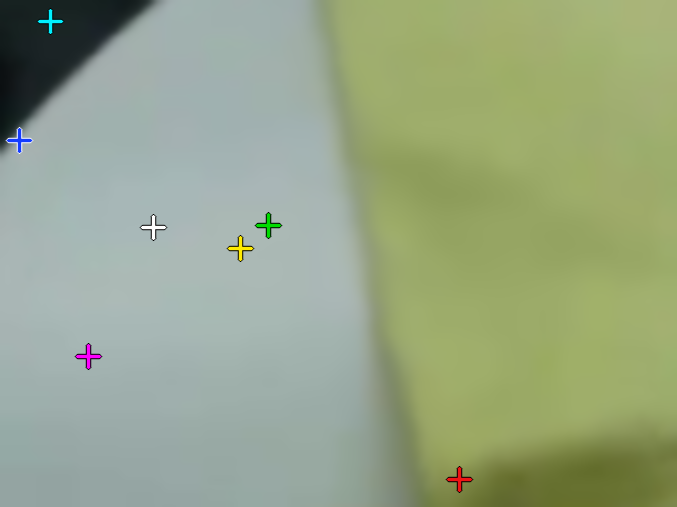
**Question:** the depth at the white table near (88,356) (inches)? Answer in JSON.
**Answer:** {"answer_in": 5.1}

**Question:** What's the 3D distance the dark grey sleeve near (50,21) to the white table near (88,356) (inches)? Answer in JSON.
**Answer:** {"answer_in": 5.0}

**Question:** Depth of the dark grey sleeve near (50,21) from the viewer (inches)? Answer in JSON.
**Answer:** {"answer_in": 6.8}

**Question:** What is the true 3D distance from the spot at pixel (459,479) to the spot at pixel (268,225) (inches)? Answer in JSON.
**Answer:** {"answer_in": 3.3}

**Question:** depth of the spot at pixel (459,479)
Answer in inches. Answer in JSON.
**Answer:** {"answer_in": 4.7}

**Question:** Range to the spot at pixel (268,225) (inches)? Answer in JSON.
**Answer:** {"answer_in": 5.9}

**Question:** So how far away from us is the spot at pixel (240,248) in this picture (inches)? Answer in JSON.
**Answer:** {"answer_in": 5.8}

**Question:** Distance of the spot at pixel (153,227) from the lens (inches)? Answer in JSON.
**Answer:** {"answer_in": 5.8}

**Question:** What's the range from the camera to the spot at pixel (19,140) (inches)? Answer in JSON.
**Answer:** {"answer_in": 6.1}

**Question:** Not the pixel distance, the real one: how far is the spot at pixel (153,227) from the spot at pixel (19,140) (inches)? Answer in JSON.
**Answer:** {"answer_in": 2.5}

